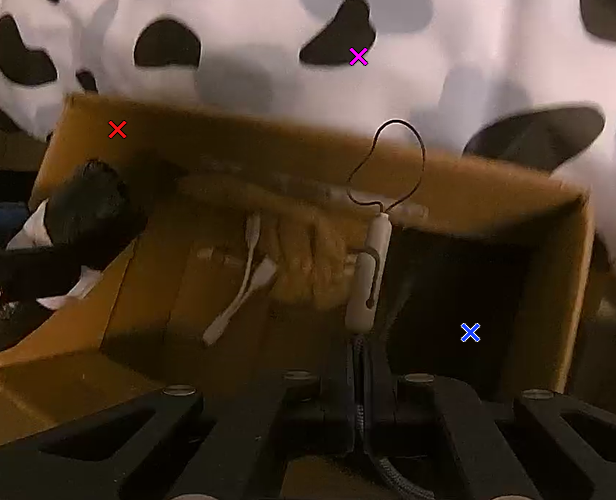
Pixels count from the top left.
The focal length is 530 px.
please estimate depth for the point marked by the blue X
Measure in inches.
9.9 inches

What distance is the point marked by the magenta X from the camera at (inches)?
9.6 inches

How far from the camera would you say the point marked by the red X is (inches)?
11.4 inches

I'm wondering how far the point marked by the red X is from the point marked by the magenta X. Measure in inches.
5.5 inches

